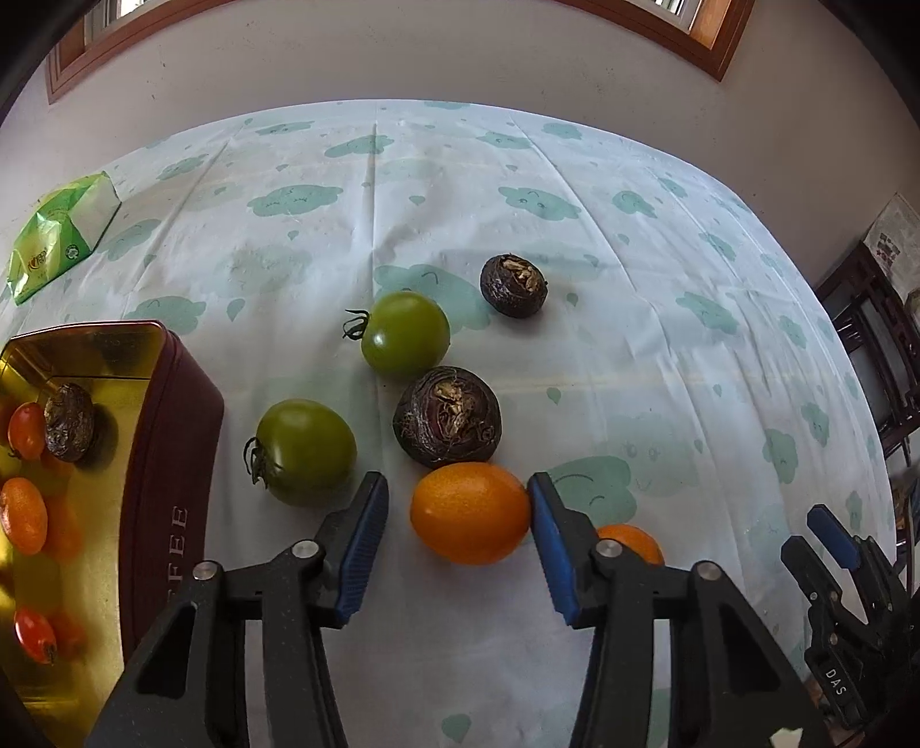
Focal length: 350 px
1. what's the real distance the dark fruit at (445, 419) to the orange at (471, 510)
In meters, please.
About 0.034 meters.
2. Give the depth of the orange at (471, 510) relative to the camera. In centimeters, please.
That's 10.1 centimeters.
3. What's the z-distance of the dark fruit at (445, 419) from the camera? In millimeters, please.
123 millimeters.
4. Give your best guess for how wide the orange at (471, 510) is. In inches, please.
It's about 1.5 inches across.
